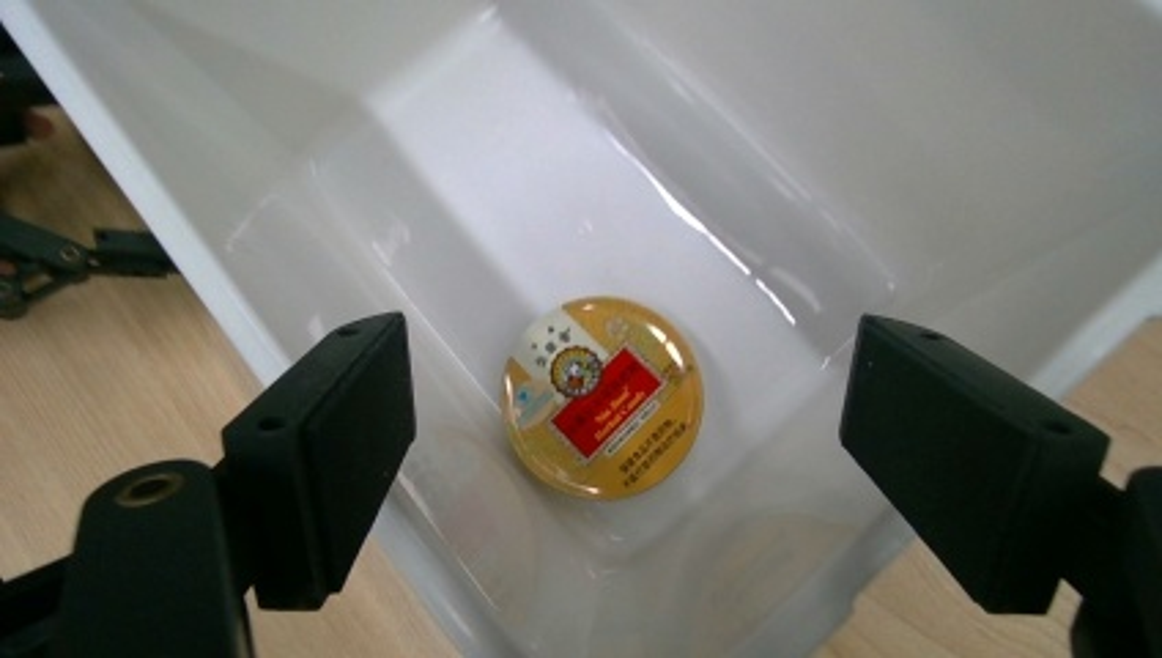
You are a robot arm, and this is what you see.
The camera sees the round gold candy tin at a depth of 21.2 cm.
The width across the round gold candy tin works out to 7.0 cm.
